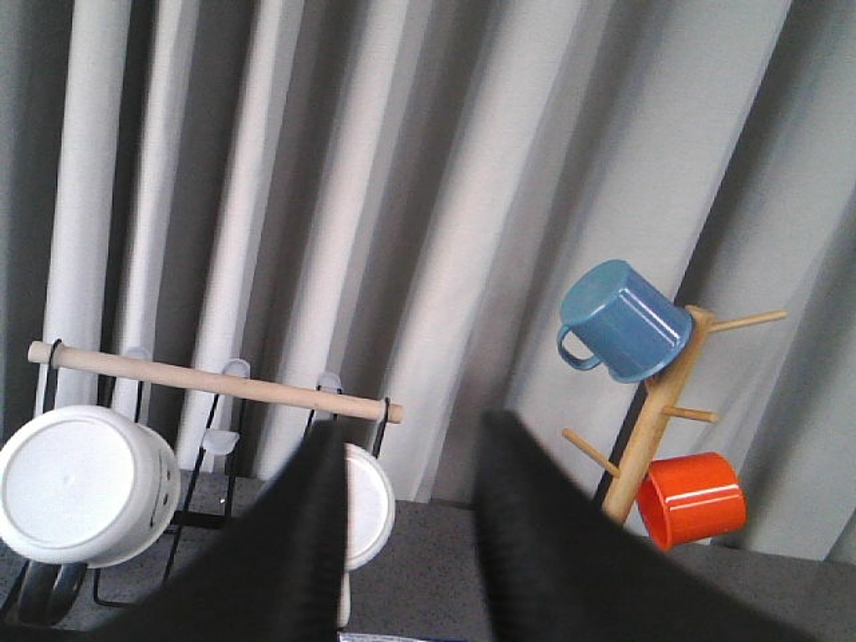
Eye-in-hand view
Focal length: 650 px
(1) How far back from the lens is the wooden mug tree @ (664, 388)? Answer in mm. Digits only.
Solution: 513
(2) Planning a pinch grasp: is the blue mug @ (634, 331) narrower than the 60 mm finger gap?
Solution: Nope
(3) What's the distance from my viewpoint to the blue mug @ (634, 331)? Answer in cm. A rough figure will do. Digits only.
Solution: 48
